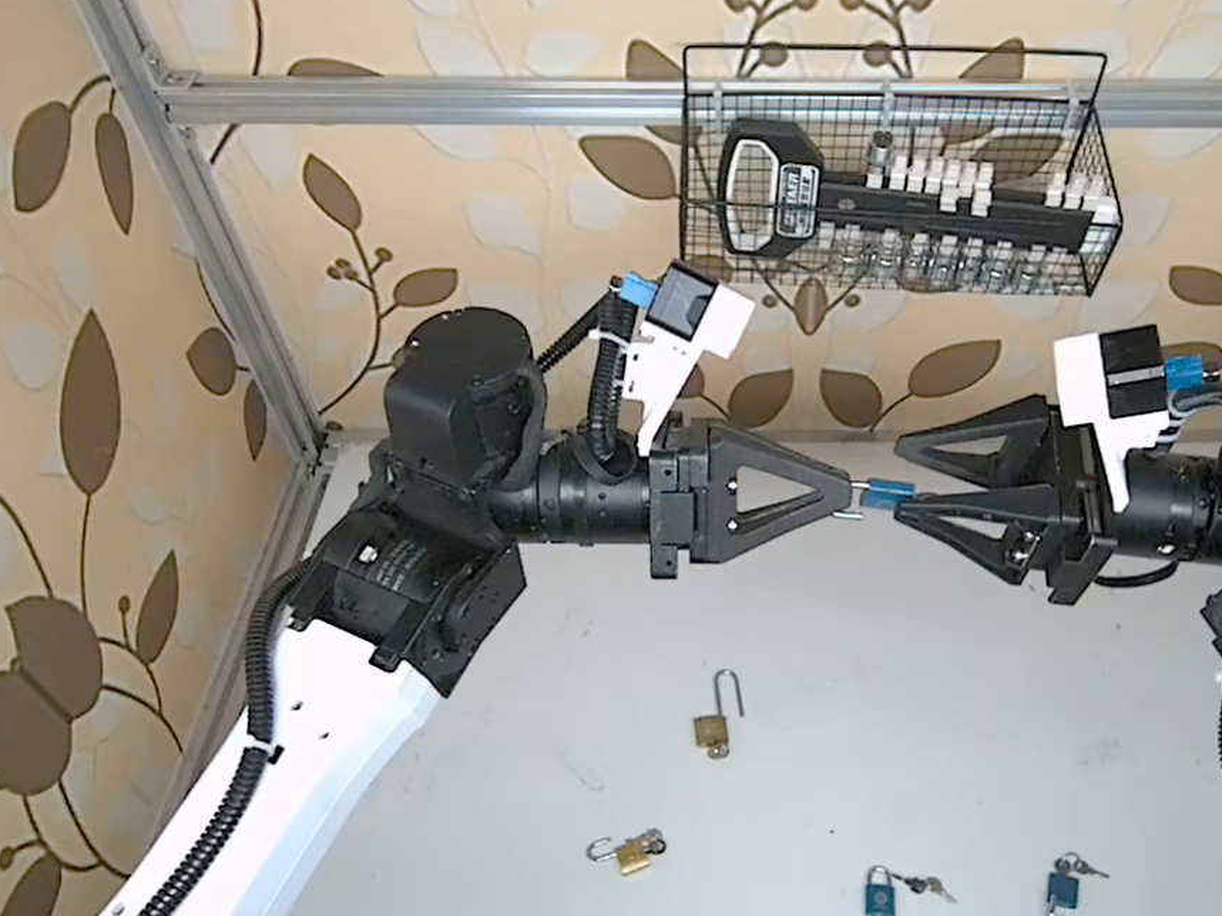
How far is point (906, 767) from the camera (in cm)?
96.6
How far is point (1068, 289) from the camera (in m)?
0.913
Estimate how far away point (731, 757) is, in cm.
97.7
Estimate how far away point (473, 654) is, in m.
0.509
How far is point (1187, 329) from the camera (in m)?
1.137
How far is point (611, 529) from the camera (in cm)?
52.3
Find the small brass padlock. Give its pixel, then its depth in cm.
(633, 854), 90.4 cm
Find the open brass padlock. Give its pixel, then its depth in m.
(711, 732), 0.984 m
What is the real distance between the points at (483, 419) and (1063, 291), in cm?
61.6
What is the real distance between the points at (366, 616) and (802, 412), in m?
0.835
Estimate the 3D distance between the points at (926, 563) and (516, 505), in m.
0.214
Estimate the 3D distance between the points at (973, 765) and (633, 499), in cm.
57.3
